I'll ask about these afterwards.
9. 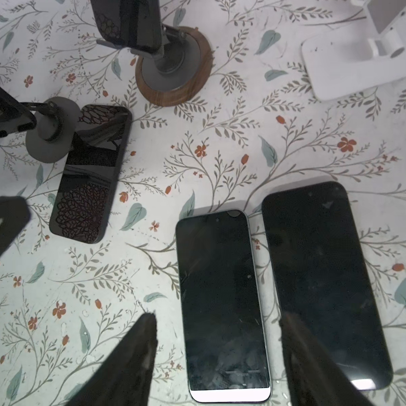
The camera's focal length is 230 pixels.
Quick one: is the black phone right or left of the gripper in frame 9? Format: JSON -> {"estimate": "left"}
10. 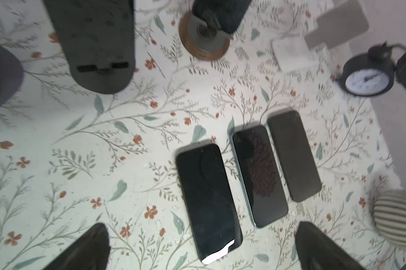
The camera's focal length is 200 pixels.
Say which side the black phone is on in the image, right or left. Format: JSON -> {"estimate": "right"}
